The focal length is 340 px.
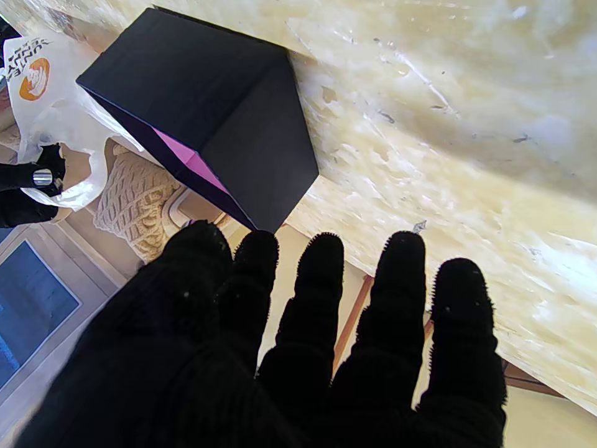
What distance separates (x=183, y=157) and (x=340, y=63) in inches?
7.85

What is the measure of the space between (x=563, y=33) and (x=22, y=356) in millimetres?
718

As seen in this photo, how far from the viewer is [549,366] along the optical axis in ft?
1.110

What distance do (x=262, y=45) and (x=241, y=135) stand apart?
53 mm

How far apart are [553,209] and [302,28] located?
0.478 ft

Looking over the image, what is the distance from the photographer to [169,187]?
643 millimetres

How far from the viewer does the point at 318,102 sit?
21.2 cm

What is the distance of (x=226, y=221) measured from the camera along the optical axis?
0.588 metres

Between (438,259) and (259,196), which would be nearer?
(259,196)

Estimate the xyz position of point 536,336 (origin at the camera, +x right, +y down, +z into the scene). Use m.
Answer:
(0.198, 0.094, 0.299)

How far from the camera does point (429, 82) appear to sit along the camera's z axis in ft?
0.490

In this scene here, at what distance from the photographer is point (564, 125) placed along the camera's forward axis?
130mm

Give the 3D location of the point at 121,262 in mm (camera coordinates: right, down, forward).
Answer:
(-314, 68, 576)

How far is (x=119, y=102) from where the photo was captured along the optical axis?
0.642 ft

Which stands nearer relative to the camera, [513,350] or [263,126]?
[263,126]

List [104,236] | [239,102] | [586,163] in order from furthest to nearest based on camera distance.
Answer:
[104,236] → [239,102] → [586,163]

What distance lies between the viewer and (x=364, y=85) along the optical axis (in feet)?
0.574

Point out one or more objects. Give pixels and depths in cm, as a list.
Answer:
- bag [37,94]: 34.1 cm
